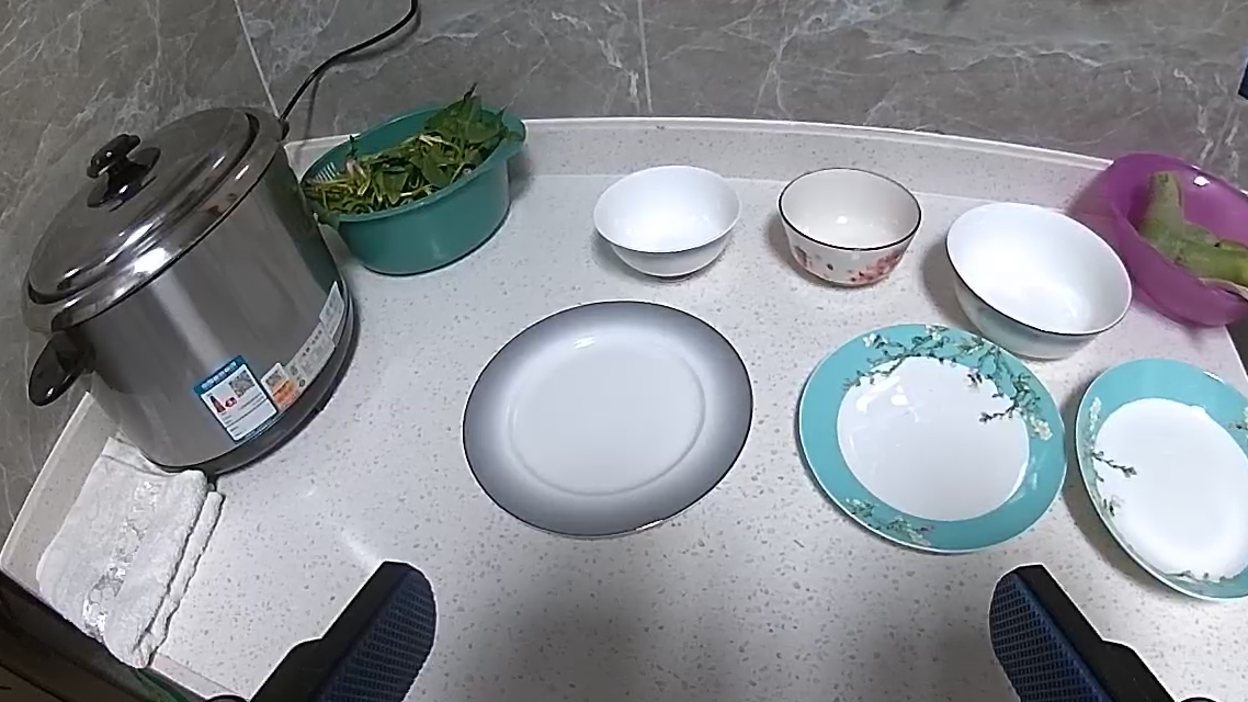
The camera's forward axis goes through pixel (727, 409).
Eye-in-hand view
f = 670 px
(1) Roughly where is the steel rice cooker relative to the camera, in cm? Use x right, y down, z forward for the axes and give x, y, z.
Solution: (-32.8, -5.6, 32.4)
